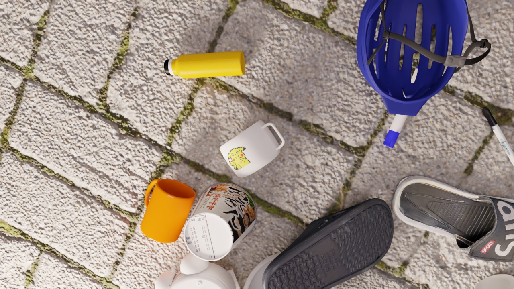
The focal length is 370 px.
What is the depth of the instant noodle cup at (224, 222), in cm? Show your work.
Opposite edges: (246, 192), (189, 251)
Real size across the line of sight: about 15.0 cm
Size in pixels = sqrt((246 - 189)^2 + (251 - 192)^2) = 82 px
Depth = focal length * real size / size in pixels = 370 * 15.0 / 82 = 67.7 cm
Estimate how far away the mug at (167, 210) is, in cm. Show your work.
Opposite edges: (176, 180), (152, 239)
Real size across the line of sight: about 12.3 cm
Size in pixels = sqrt((176 - 152)^2 + (239 - 180)^2) = 64 px
Depth = focal length * real size / size in pixels = 370 * 12.3 / 64 = 71.1 cm
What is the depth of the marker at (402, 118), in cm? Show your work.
Opposite edges: (417, 67), (384, 145)
Real size across the line of sight: about 14.5 cm
Size in pixels = sqrt((417 - 384)^2 + (145 - 67)^2) = 85 px
Depth = focal length * real size / size in pixels = 370 * 14.5 / 85 = 63.1 cm
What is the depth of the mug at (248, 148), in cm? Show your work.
Opposite edges: (228, 165), (279, 131)
Real size across the line of sight: about 10.6 cm
Size in pixels = sqrt((279 - 228)^2 + (165 - 131)^2) = 61 px
Depth = focal length * real size / size in pixels = 370 * 10.6 / 61 = 64.3 cm
